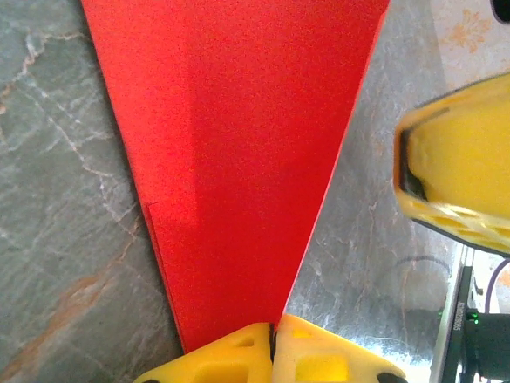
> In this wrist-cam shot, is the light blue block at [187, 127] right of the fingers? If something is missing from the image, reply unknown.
unknown
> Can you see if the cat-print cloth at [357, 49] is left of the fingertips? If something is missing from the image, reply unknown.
unknown
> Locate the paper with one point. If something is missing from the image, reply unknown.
[235, 156]
